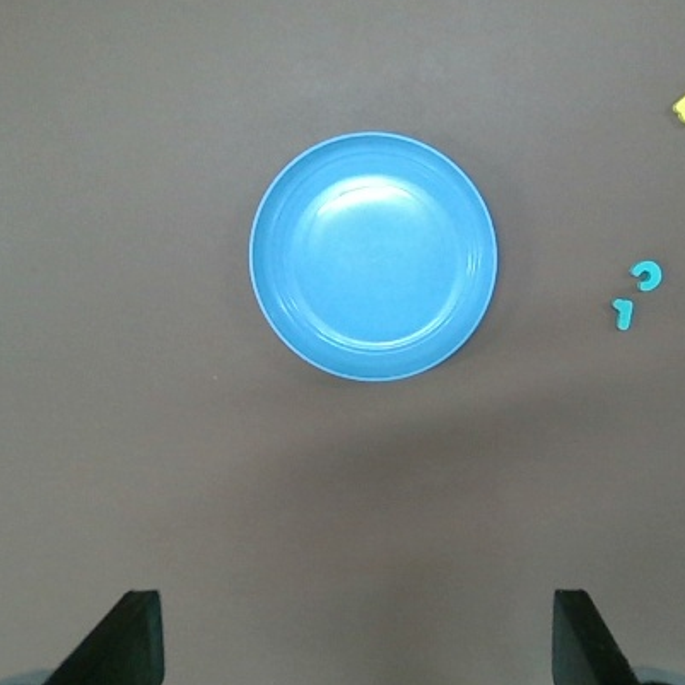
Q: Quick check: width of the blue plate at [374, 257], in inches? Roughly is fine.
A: About 8 in, judging by the image.
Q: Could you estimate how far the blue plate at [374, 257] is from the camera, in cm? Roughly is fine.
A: The depth is 55 cm.
